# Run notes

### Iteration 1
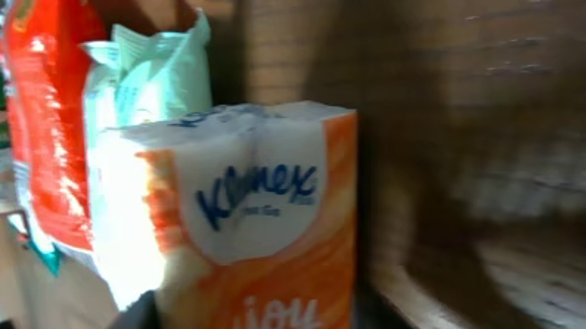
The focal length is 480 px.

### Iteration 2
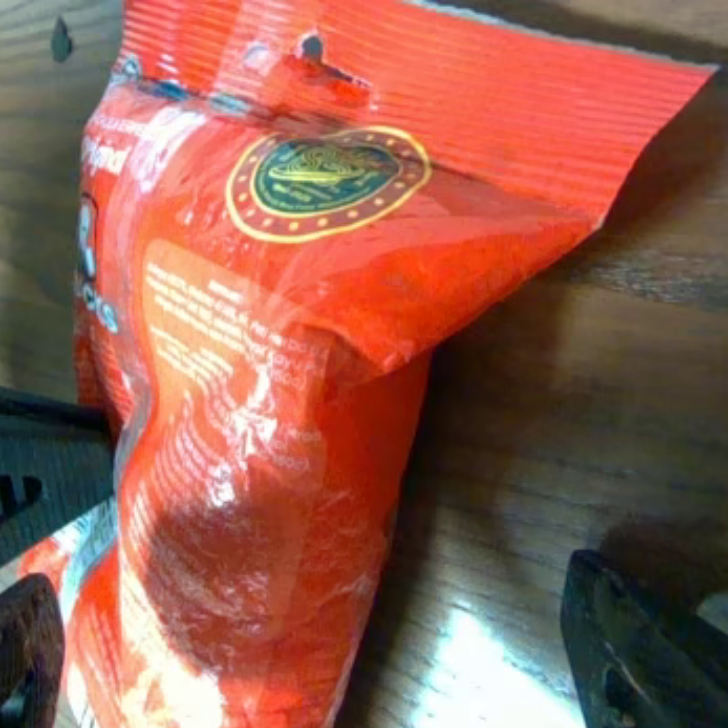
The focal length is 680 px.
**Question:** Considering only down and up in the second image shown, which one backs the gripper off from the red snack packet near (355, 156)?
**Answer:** down

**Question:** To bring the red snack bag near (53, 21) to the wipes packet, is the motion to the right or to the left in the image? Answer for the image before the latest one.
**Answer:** right

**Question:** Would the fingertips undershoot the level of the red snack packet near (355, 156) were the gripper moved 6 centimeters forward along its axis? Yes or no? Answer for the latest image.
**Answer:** no

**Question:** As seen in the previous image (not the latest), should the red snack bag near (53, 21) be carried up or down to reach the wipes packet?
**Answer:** down

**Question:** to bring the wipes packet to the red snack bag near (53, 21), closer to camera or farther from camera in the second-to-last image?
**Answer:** farther

